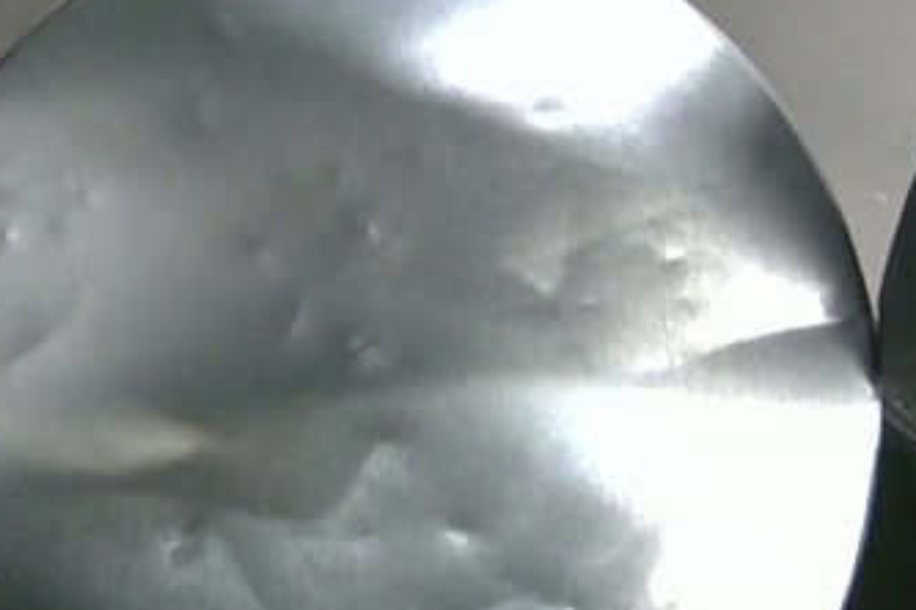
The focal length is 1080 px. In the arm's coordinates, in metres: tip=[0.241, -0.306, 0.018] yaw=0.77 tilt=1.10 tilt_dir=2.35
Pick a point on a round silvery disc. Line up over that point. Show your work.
Round silvery disc: at (364, 394)
Spot straight below the gripper: (356, 285)
Gap right in the picture ≈ 0.002 m
Gap up in the picture ≈ -0.015 m
Picture right, in the arm's axes = (cos(yaw), sin(yaw)) = (cos(0.77), sin(0.77)) = (0.718, 0.696)
Picture up, in the arm's axes = (-sin(yaw), cos(yaw)) = (-0.696, 0.718)
Move = gap right × picture right + gap up × picture up = 0.002 × (0.718, 0.696) + (-0.015) × (-0.696, 0.718) = (0.012, -0.009) m
Target = tip + move = (0.241, -0.306) + (0.012, -0.009) = (0.253, -0.315) m
Distance to move = √(0.012² + (-0.009)²) = 0.015 m
Already lined up (within 0.02 m)? 0.015 < 0.02, so yes
